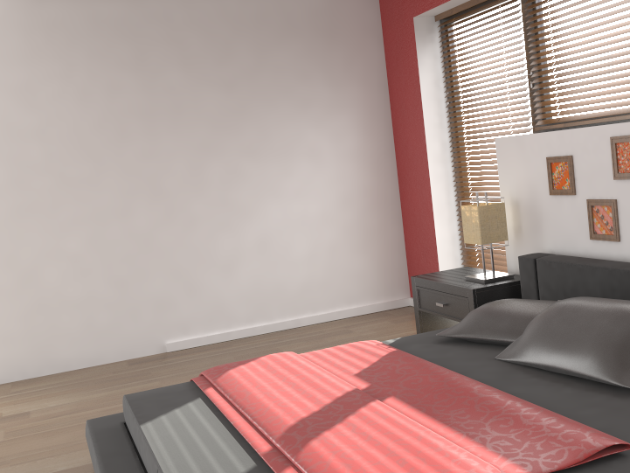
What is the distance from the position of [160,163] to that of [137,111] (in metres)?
0.38

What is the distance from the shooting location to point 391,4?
5.62m

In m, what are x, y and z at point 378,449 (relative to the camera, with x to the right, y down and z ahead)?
(0.18, 0.60, 2.19)

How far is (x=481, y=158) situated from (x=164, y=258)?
2.25 meters

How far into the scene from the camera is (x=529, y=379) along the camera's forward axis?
2828 mm

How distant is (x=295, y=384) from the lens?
2931 millimetres

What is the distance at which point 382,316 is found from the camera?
5.73m

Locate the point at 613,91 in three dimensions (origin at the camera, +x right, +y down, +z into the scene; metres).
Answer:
(1.52, -0.74, 3.90)

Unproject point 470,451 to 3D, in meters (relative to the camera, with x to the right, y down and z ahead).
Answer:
(0.43, 0.60, 2.16)

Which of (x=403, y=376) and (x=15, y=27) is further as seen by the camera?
(x=15, y=27)

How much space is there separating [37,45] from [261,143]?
161 cm

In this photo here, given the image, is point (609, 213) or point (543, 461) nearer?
point (543, 461)

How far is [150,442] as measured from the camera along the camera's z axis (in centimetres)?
262

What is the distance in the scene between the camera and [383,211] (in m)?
5.89

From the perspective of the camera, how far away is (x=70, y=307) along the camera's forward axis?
16.8 feet

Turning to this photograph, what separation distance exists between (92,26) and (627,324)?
3.90 m

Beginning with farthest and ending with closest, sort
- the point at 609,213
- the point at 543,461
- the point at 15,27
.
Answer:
the point at 15,27 → the point at 609,213 → the point at 543,461

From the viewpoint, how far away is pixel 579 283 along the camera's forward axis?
3.65m

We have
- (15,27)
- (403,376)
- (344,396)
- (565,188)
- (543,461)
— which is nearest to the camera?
(543,461)

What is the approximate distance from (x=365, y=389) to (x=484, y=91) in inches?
109

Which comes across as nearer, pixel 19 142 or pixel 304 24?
pixel 19 142

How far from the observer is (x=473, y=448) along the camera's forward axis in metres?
2.17

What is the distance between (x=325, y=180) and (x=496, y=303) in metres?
2.45
